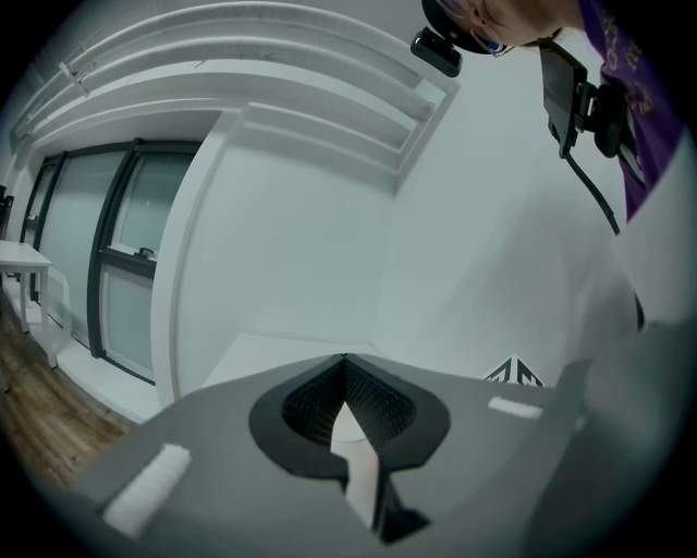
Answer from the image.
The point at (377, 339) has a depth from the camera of 30 inches.
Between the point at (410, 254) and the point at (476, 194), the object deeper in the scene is the point at (410, 254).
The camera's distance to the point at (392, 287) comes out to 30 inches.
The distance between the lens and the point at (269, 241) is 26 inches.
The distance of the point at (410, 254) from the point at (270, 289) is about 24 inches.
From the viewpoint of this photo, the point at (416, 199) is 28 inches away.
